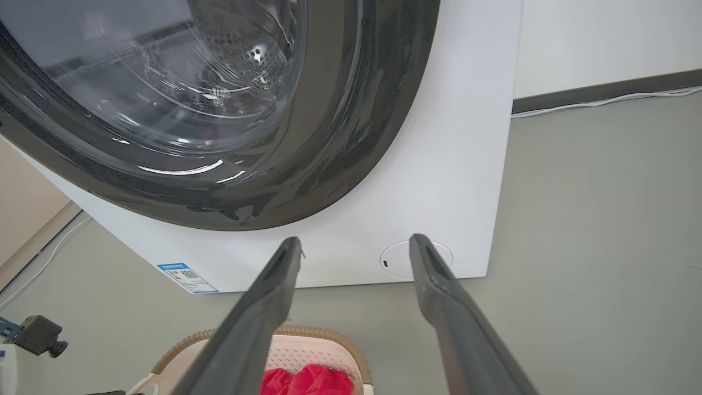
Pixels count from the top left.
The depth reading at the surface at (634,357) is 13.2 inches.
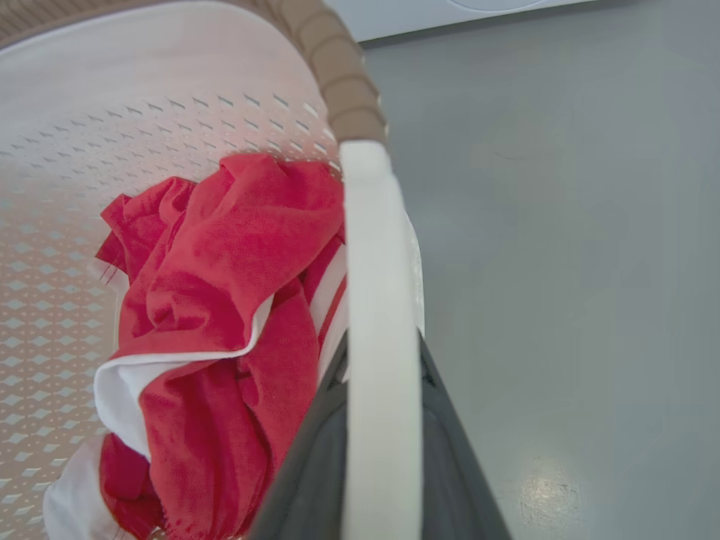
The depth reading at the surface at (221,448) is 6.3 inches.
